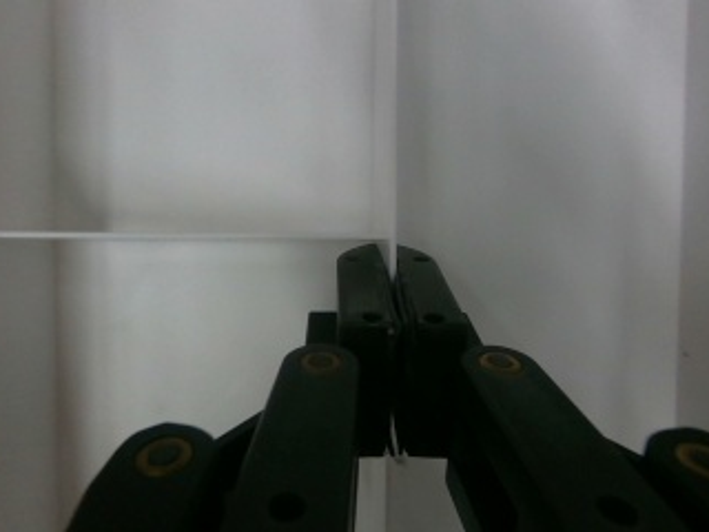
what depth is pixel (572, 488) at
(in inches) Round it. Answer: about 2 inches
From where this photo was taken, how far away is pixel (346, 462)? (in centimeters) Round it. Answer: about 5 centimeters
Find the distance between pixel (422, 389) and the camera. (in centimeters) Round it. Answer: about 8 centimeters
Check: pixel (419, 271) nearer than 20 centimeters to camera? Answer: yes
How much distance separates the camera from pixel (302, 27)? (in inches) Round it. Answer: about 4 inches
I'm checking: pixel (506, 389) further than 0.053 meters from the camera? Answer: yes
